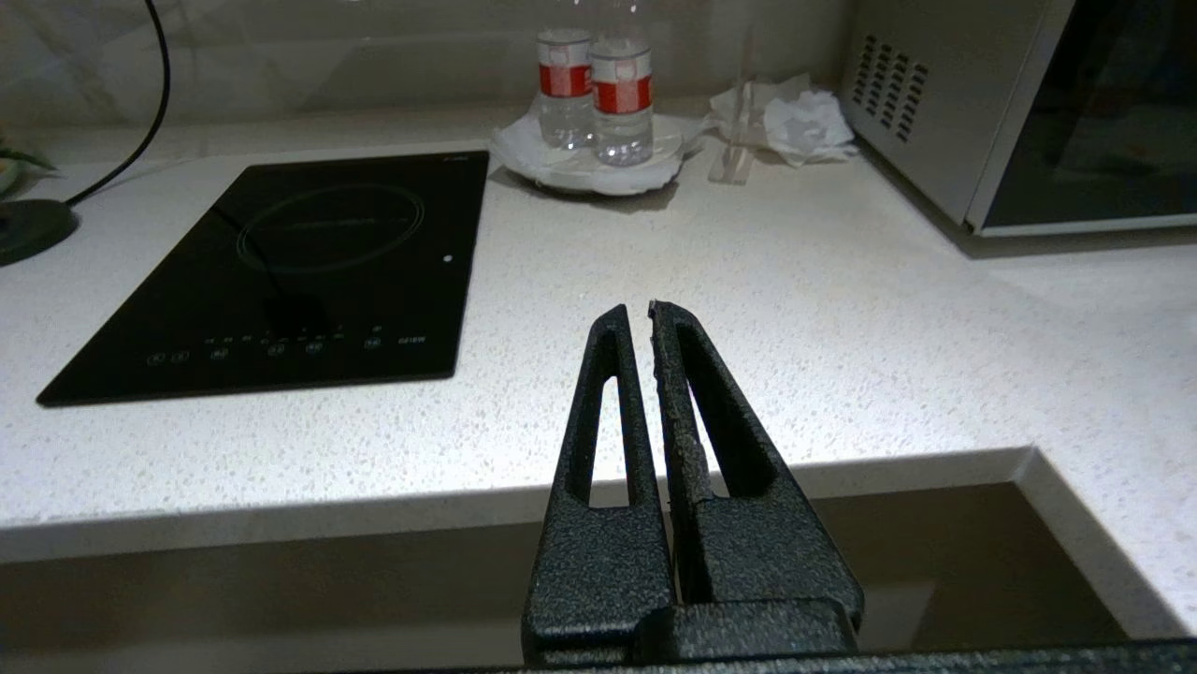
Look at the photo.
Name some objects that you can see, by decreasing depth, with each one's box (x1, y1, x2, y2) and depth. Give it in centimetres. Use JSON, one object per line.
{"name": "crumpled white tissue", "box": [704, 74, 858, 167], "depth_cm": 73.0}
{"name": "white plate", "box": [491, 113, 687, 196], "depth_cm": 69.2}
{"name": "clear plastic water bottle", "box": [537, 0, 594, 149], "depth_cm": 68.3}
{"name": "clear plastic water bottle", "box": [590, 0, 654, 167], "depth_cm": 59.4}
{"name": "black induction cooktop", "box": [37, 152, 488, 406], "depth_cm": 56.5}
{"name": "silver microwave oven", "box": [839, 0, 1197, 236], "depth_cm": 49.2}

